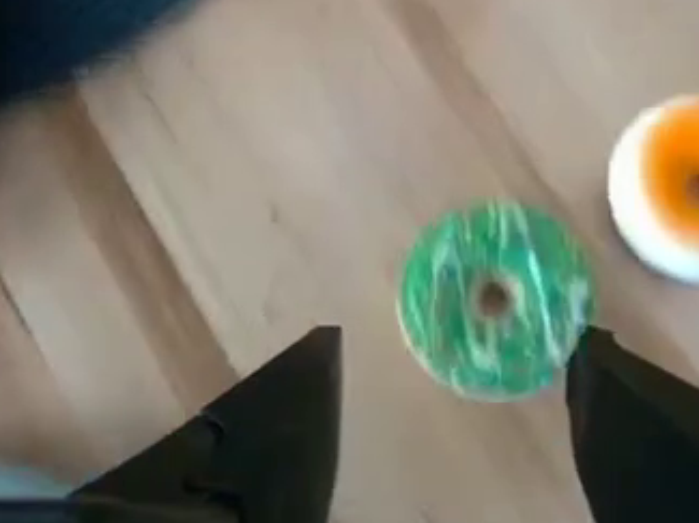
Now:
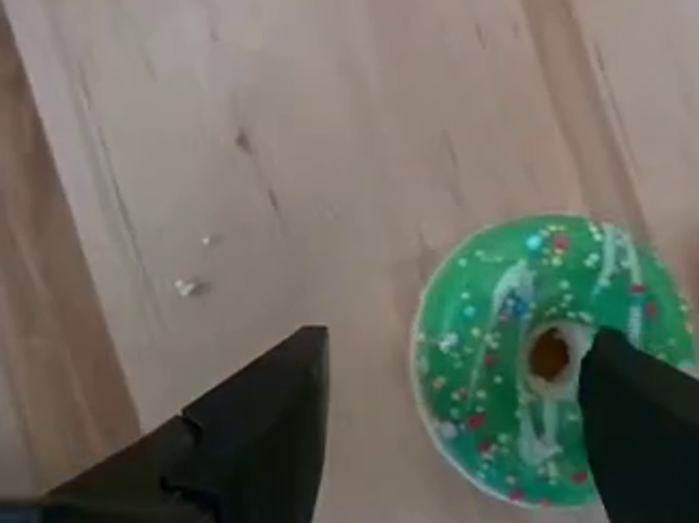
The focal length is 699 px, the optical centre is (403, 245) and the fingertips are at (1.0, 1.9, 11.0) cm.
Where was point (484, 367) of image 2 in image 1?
[437, 317]
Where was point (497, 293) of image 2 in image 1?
[435, 269]
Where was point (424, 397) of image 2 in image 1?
[412, 343]
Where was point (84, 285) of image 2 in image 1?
[204, 328]
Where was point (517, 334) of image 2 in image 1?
[458, 291]
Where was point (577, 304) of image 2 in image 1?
[492, 263]
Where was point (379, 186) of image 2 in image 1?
[363, 221]
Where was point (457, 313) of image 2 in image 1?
[415, 287]
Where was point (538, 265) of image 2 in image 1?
[458, 244]
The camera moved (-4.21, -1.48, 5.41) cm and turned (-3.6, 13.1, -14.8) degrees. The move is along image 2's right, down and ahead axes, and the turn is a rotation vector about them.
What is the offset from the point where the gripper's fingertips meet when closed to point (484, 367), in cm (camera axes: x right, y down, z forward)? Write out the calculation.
In image 1: (437, 317)
Lens distortion: small
Without the rotation = (437, 317) rotated by (3.6, -13.1, 14.8) degrees = (263, 260)
Disparity in x = 263 - 484 = -221 px
Pixels from centre = 263 - 403 = -140 px
Depth = (focal length · move right - pixels from centre · move ahead) / disparity = (699 · (-4.21) - (-140) · 5.41) / (-221) = (-2942.79 - (-757.4)) / (-221) = -2185.39 / (-221) = 9.9 cm
Right of the camera = (x - centre x) · depth / focal length = (484 - 403) · 9.9 / 699 = 1.1 cm
Down from the camera = (y - centre y) · depth / focal length = (367 - 245) · 9.9 / 699 = 1.7 cm
Offset = (right, down, depth) - fingertips = (1.1, 1.7, 9.9) - (1.0, 1.9, 11.0) = (0.1, -0.2, -1.1) cm
Between the fingers? yes
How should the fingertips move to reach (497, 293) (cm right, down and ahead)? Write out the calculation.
In image 1: (435, 269)
Lens distortion: small
Without the rotation = (435, 269) rotated by (3.6, -13.1, 14.8) degrees = (274, 212)
Disparity in x = 274 - 497 = -223 px
Pixels from centre = 274 - 403 = -129 px
Depth = (focal length · move right - pixels from centre · move ahead) / disparity = (699 · (-4.21) - (-129) · 5.41) / (-223) = (-2942.79 - (-697.89)) / (-223) = -2244.9 / (-223) = 10.1 cm
Right of the camera = (x - centre x) · depth / focal length = (497 - 403) · 10.1 / 699 = 1.4 cm
Down from the camera = (y - centre y) · depth / focal length = (293 - 245) · 10.1 / 699 = 0.7 cm
Offset = (right, down, depth) - fingertips = (1.4, 0.7, 10.1) - (1.0, 1.9, 11.0) = (0.4, -1.2, -0.9) cm
Between the fingers? maybe
